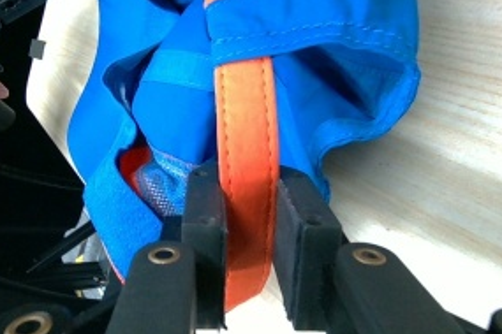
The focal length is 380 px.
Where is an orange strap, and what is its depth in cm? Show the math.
Pixel: (245, 127)
Edges: (221, 185), (278, 183)
Apparent size = sqrt((278 - 221)^2 + (185 - 183)^2) = 57 px
Real size: about 1.4 cm
Depth = focal length * real size / apparent size = 380 * 1.4 / 57 = 9.3 cm
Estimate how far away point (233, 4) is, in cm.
9.1
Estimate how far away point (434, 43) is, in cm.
12.1
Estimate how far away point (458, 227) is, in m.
0.111
